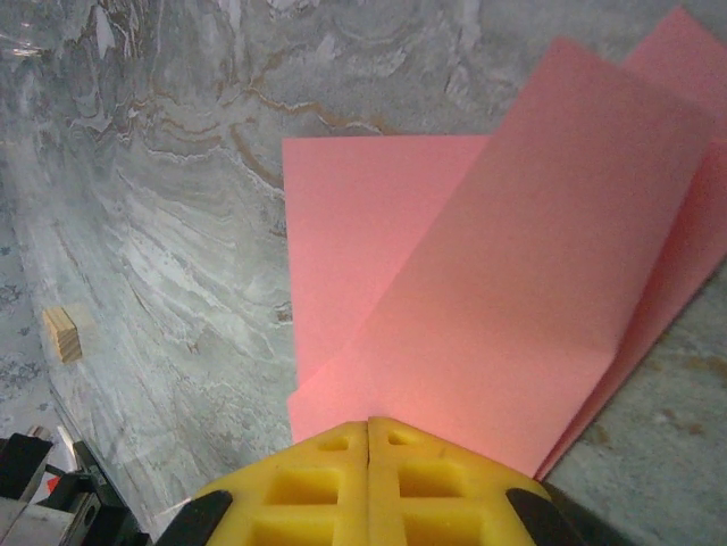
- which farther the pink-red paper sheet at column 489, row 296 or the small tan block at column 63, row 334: The small tan block.
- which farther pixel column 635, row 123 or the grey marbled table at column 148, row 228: The grey marbled table at column 148, row 228.
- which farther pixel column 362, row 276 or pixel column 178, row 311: Pixel column 178, row 311.
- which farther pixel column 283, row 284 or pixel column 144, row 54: Pixel column 144, row 54.
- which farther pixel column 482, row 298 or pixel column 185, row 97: Pixel column 185, row 97.
